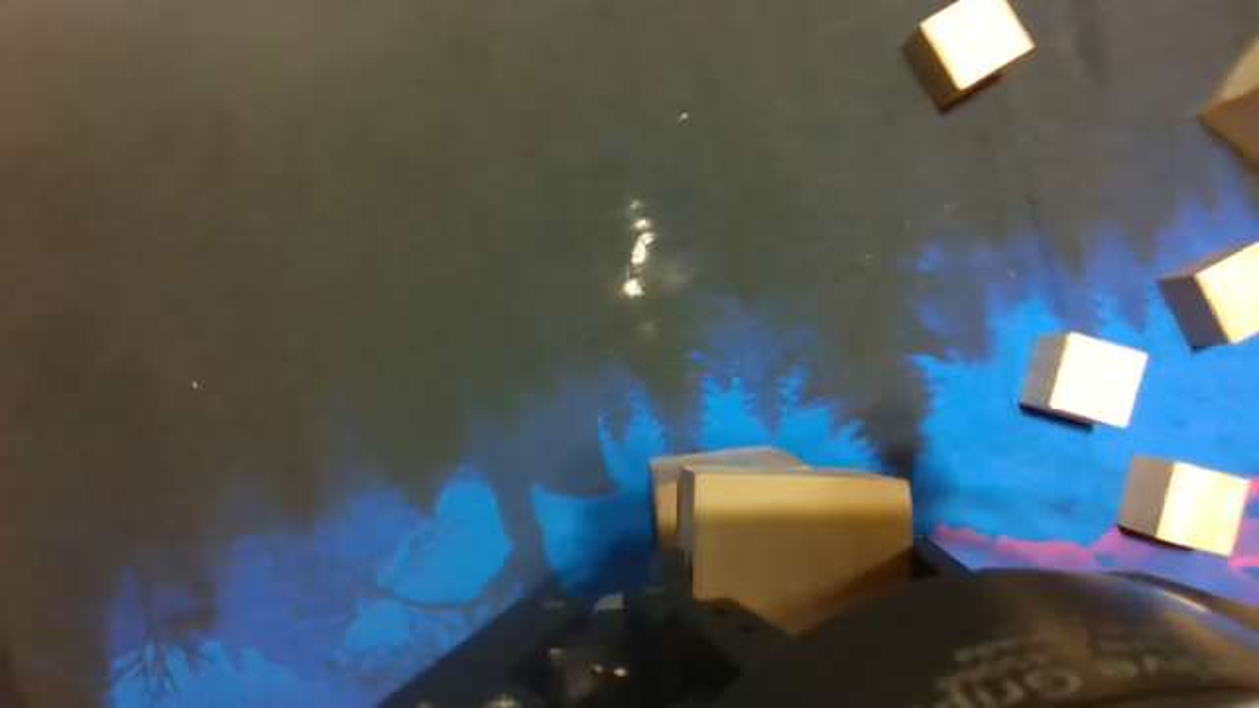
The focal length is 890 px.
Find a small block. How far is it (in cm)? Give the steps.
Position in the image: (1086, 372)
Edges: (1071, 420), (1095, 339)
Apparent size = √((1095 − 1071)² + (420 − 339)²) = 84 px
True size ≈ 3.2 cm
Depth = focal length × true size / apparent size = 890 × 3.2 / 84 = 33.9 cm
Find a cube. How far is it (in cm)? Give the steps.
Position in the image: (1208, 288)
Edges: (1207, 256), (1220, 344)
Apparent size = √((1220 − 1207)² + (344 − 256)²) = 89 px
True size ≈ 3.4 cm
Depth = focal length × true size / apparent size = 890 × 3.4 / 89 = 34.0 cm
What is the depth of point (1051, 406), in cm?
33.5
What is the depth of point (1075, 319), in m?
0.365
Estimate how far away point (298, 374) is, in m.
0.362
